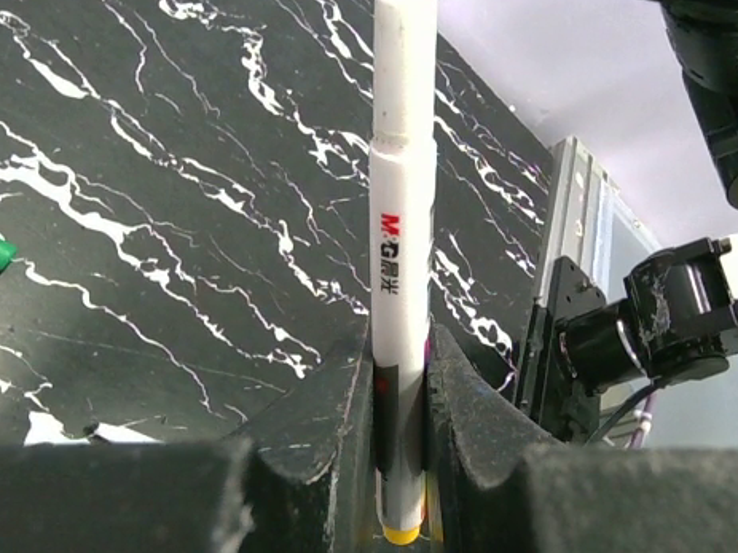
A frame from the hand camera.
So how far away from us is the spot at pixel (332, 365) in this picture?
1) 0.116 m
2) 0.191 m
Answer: 1
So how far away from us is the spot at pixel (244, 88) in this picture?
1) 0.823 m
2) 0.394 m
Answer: 2
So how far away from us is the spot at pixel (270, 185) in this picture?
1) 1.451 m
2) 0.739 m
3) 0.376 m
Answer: 3
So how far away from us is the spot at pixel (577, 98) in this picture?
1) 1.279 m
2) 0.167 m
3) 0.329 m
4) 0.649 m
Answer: 4
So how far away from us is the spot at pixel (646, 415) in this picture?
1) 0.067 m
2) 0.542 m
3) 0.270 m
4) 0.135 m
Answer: 2
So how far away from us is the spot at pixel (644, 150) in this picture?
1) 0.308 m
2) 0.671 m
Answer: 2
